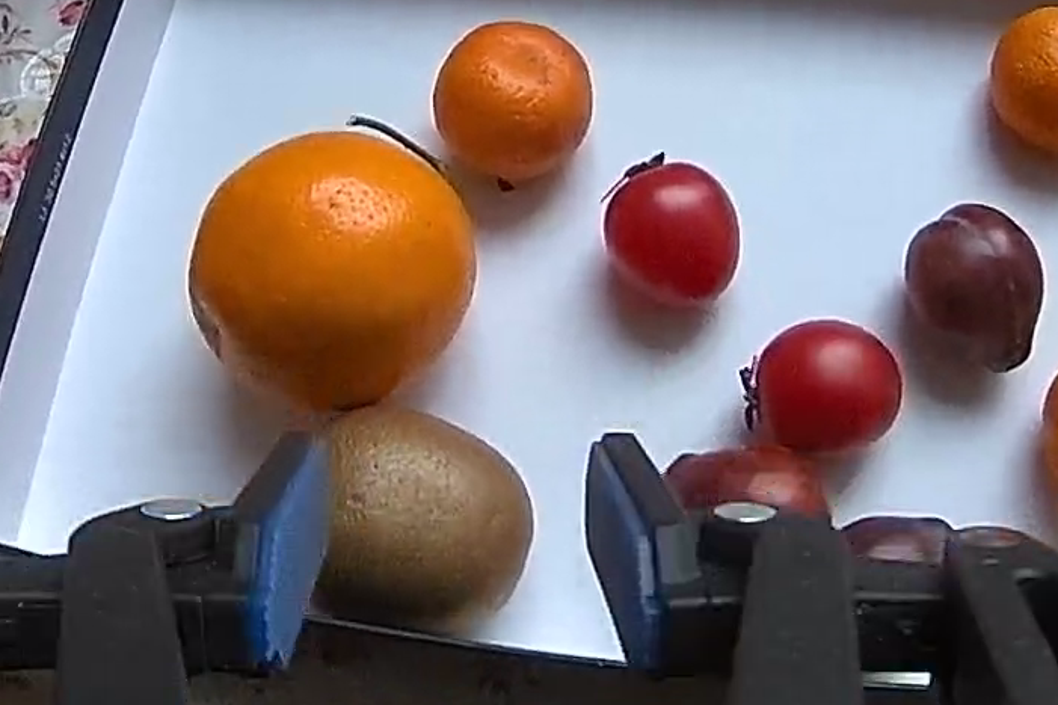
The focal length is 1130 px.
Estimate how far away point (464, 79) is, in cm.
28.6
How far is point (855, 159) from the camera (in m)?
0.294
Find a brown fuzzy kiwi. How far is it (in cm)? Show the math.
Position in the image: (424, 509)
Edge pixels: (427, 412), (427, 627)
Size in the image = 627 - 412 = 215 px
True size ≈ 4.8 cm
Depth = focal length · true size / size in the image = 1130 · 4.8 / 215 = 25.2 cm
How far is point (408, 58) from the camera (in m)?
0.332
